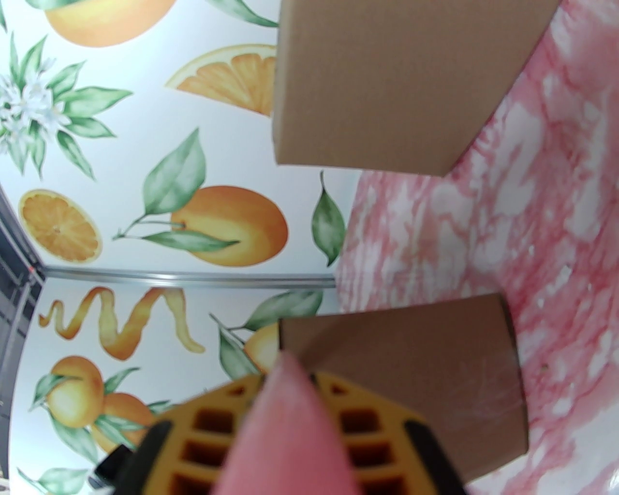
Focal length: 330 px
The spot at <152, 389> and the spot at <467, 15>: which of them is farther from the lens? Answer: the spot at <152, 389>
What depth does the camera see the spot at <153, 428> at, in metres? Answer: 0.055 m
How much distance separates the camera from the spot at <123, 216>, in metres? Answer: 0.705 m
